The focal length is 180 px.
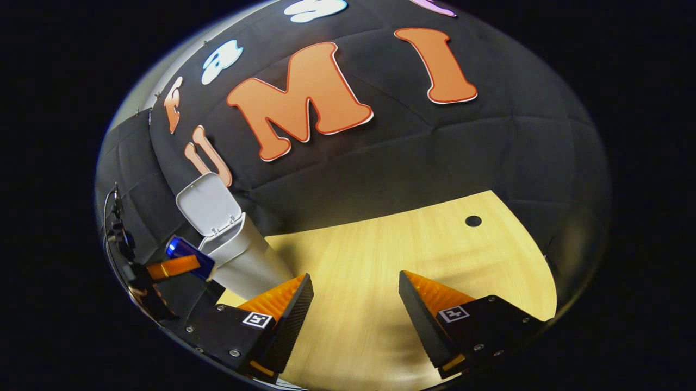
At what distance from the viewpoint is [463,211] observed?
0.535 metres

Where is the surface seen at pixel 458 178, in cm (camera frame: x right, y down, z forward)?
(41.9, -13.9, 55.3)

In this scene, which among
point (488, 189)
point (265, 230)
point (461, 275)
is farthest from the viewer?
point (265, 230)

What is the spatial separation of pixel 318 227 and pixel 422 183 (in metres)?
0.487

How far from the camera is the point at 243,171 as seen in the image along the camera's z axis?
626 millimetres

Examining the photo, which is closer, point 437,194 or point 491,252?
point 491,252

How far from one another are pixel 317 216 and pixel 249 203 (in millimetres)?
312

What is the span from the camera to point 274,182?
0.651m

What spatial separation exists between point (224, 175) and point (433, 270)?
853 mm

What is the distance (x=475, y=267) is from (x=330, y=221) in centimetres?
58.6

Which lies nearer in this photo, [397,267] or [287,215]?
[397,267]

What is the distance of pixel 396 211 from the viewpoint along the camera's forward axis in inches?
27.08

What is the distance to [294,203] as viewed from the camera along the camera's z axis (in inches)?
28.07

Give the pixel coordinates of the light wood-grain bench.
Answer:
(380, 260)

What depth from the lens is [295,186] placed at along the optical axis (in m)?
0.659

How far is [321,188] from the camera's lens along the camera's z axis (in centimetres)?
65.7

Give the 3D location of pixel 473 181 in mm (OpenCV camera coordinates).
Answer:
(494, -133, 547)

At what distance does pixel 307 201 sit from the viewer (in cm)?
70.2
